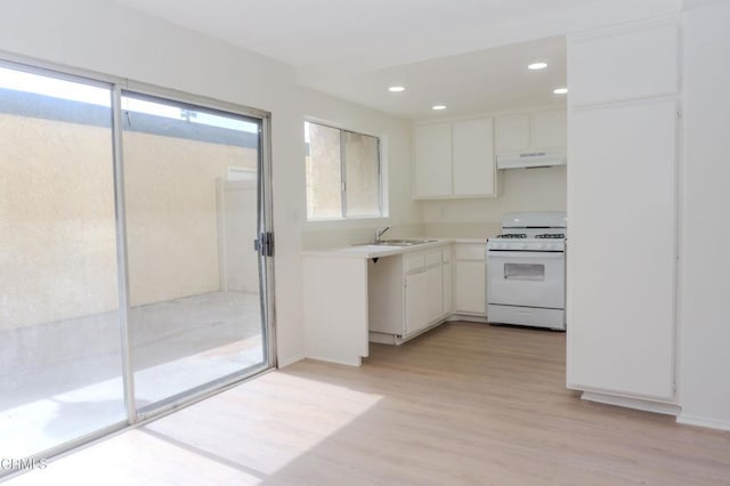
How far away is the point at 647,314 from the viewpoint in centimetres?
292

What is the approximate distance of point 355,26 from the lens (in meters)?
3.22

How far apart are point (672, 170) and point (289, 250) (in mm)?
2710

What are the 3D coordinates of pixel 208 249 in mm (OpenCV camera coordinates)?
(-1097, 44, 3496)

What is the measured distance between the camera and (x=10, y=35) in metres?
2.31

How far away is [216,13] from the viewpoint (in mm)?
2922

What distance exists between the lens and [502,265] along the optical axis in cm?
518

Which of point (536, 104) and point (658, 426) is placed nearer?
point (658, 426)

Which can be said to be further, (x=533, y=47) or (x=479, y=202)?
(x=479, y=202)

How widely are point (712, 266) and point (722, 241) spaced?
5.7 inches

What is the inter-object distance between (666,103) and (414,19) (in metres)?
1.56

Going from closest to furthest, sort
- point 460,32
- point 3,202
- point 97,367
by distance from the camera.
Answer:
1. point 3,202
2. point 97,367
3. point 460,32

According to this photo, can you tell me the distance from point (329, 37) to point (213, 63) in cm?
80

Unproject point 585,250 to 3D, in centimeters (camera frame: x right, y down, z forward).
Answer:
(135, 5, 307)

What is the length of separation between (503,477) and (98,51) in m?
2.96

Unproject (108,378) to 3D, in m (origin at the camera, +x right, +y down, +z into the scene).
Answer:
(-1.46, 0.77, 2.85)

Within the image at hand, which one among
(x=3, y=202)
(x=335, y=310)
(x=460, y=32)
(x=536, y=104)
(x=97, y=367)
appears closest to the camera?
(x=3, y=202)

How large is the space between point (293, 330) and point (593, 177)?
2.54 metres

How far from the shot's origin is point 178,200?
128 inches

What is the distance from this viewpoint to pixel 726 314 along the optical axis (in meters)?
2.71

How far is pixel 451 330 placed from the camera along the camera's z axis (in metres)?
5.20

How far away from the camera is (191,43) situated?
3209 mm

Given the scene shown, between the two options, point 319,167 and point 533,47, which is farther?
point 319,167
